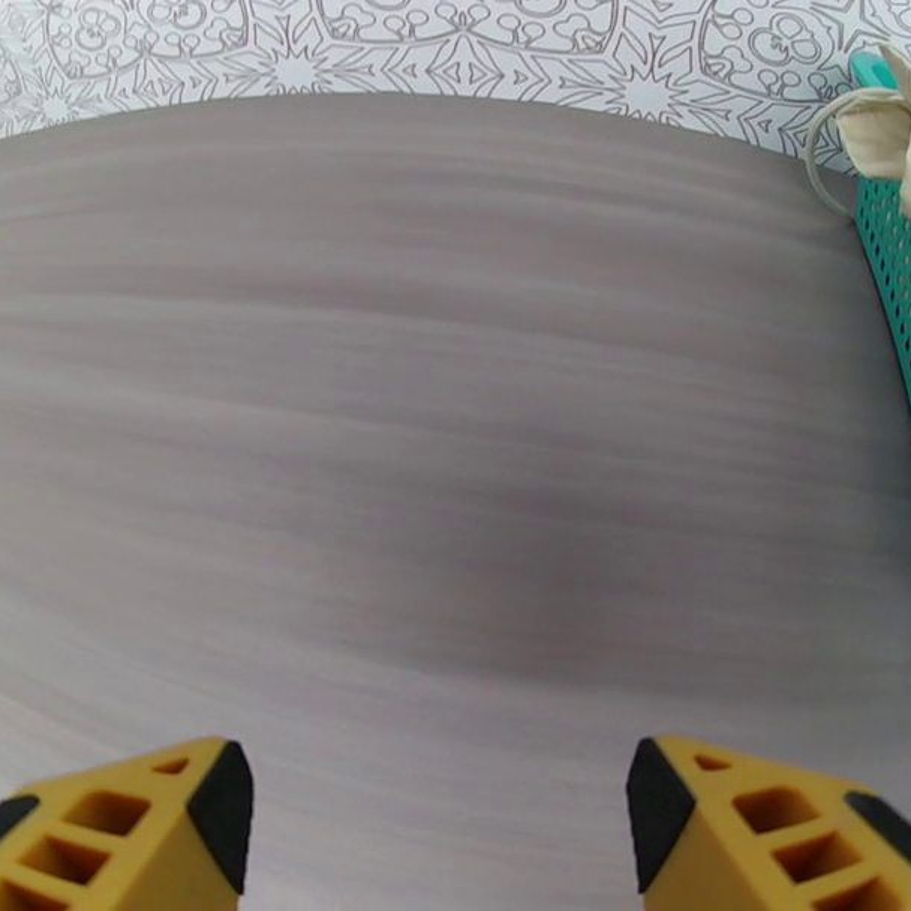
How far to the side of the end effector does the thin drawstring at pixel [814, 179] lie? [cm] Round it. right by 20
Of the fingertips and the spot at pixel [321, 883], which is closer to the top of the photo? the fingertips
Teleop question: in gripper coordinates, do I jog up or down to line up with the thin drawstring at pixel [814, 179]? up
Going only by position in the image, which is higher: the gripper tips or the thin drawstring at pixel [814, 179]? the thin drawstring at pixel [814, 179]
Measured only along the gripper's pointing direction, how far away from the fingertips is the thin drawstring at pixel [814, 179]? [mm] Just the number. 256
